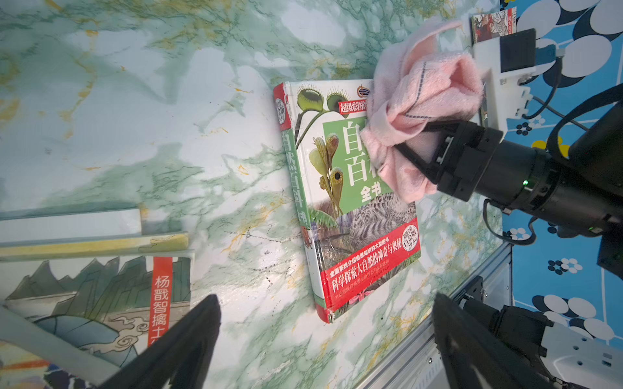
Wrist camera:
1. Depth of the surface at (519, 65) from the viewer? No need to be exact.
I'd say 21 cm.
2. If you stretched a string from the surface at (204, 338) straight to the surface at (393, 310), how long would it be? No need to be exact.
Approximately 35 cm.
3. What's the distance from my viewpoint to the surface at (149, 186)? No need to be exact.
Close to 17 cm.
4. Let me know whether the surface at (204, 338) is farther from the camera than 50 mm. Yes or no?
Yes.
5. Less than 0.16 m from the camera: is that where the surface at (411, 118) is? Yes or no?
No.
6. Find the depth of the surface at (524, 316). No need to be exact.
40 cm.
